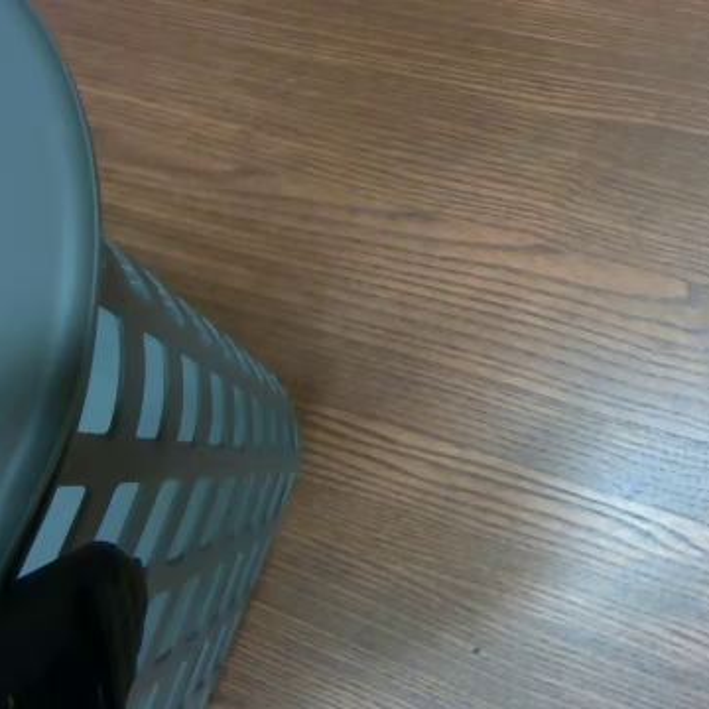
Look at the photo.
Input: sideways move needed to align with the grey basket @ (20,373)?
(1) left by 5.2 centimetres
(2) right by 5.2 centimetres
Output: 1
